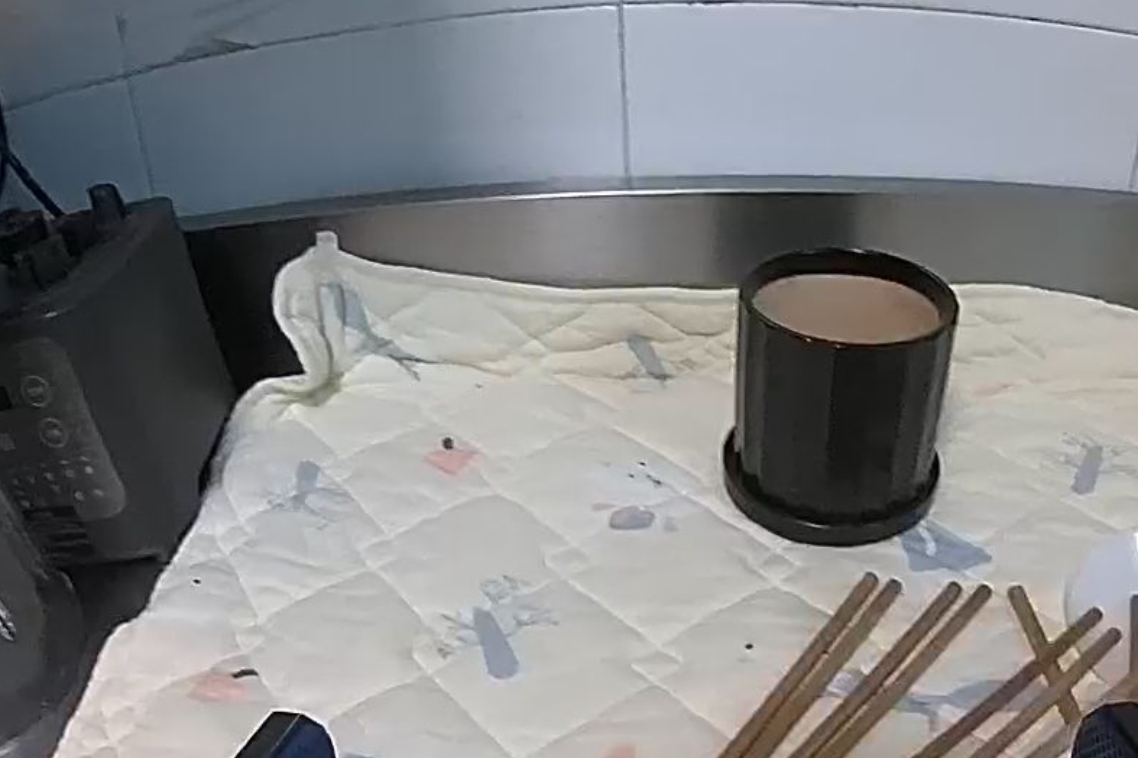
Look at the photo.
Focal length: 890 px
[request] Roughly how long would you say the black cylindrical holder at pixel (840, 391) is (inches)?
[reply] About 6.0 in.
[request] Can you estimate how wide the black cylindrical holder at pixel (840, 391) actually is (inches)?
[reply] About 3.8 in.
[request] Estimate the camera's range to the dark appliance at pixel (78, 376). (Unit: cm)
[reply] About 34.8 cm.
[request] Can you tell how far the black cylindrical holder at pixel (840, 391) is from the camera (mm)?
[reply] About 379 mm.
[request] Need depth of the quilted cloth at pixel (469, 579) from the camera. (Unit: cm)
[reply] About 40.8 cm.
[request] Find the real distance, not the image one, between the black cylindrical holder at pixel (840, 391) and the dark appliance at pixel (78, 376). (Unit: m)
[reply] About 0.357 m.
